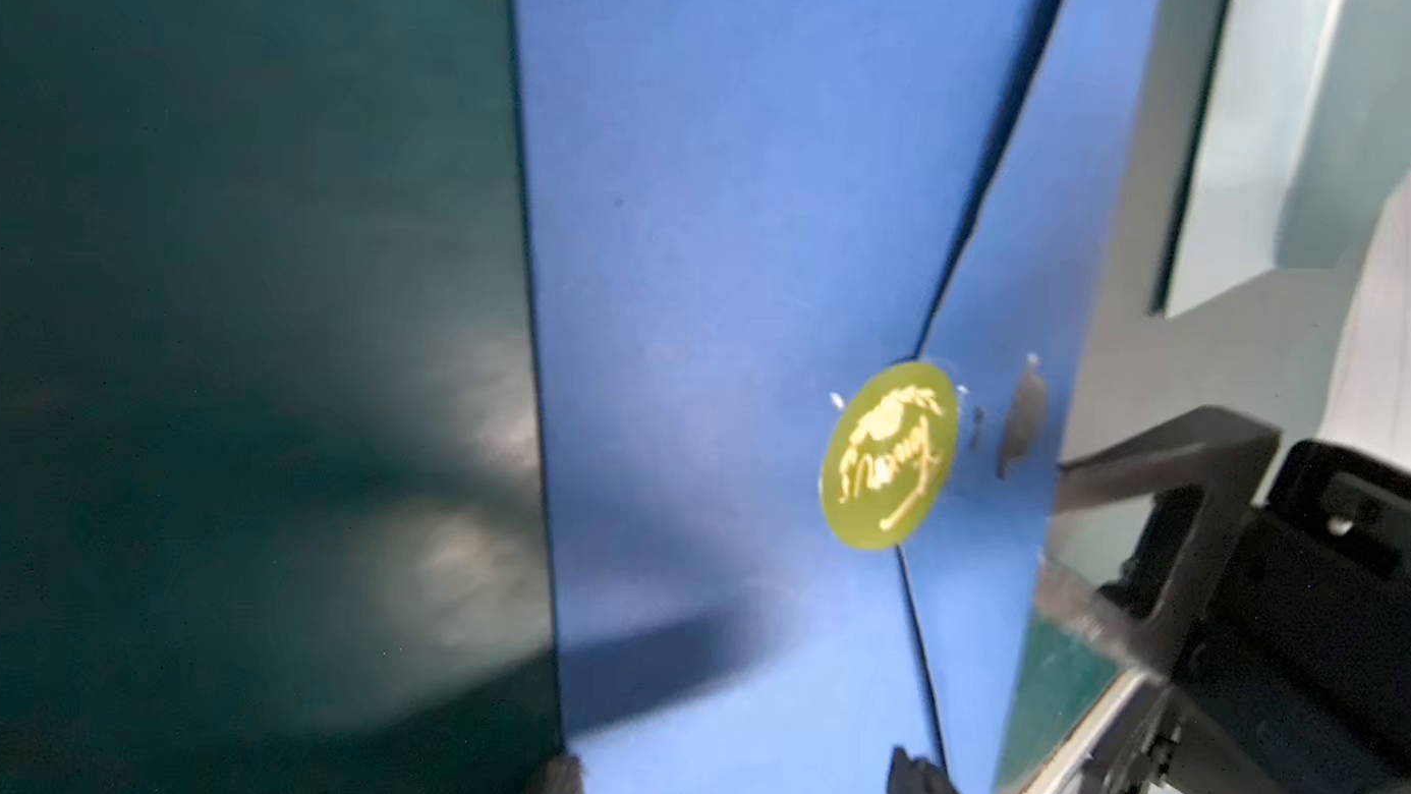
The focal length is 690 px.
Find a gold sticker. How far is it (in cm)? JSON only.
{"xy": [889, 457], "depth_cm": 12.5}
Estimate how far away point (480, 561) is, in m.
0.076
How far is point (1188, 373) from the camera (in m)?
0.250
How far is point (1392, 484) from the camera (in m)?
0.160
